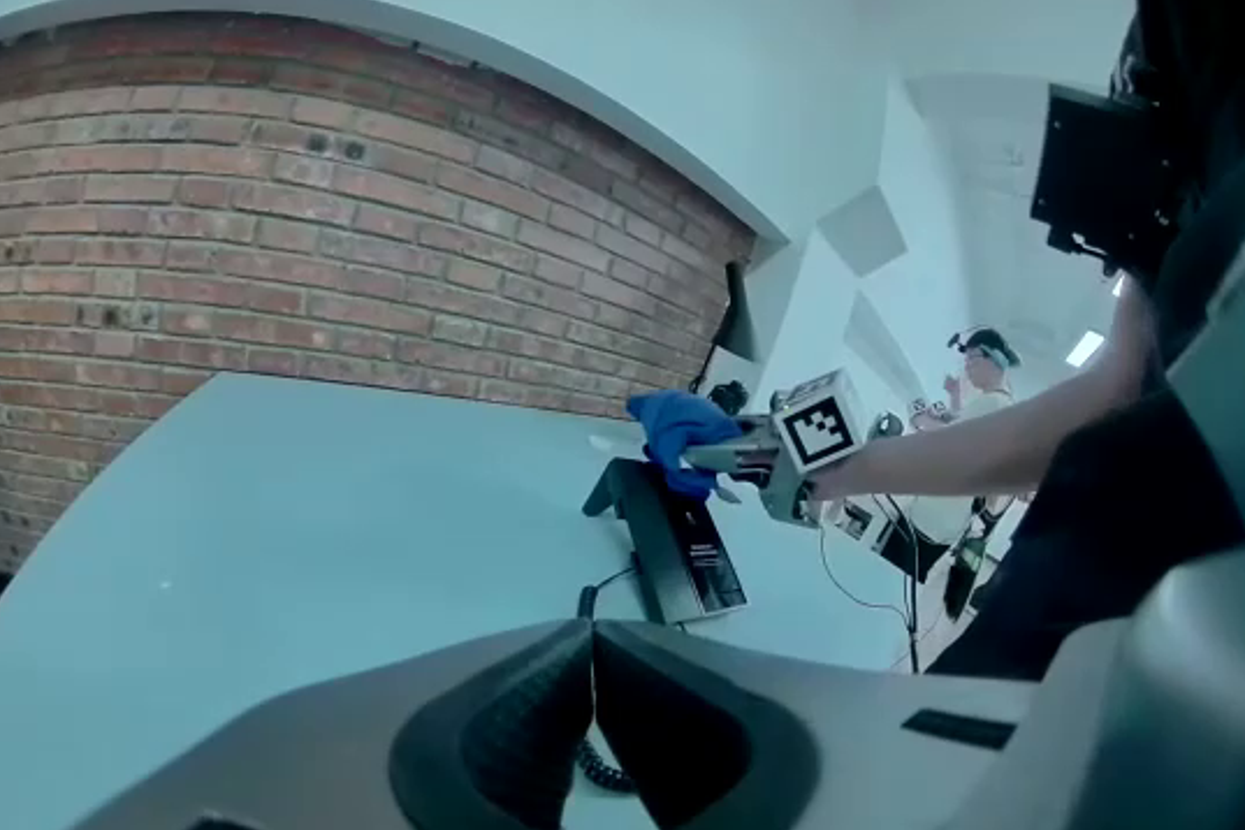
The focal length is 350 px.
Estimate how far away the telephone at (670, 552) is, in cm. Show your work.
Physical span ≈ 20.0 cm
Edge pixels: (615, 459), (709, 616)
Span in pixels = sqrt((709 - 615)^2 + (616 - 459)^2) = 183 px
Depth = focal length * physical span / span in pixels = 350 * 20.0 / 183 = 38.3 cm
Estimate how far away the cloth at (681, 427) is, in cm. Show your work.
Physical span ≈ 9.1 cm
Edge pixels: (663, 471), (696, 394)
Span in pixels = sqrt((696 - 663)^2 + (471 - 394)^2) = 84 px
Depth = focal length * physical span / span in pixels = 350 * 9.1 / 84 = 37.9 cm
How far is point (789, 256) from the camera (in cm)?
87.2
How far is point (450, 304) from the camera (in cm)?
65.1
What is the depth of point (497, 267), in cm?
66.3
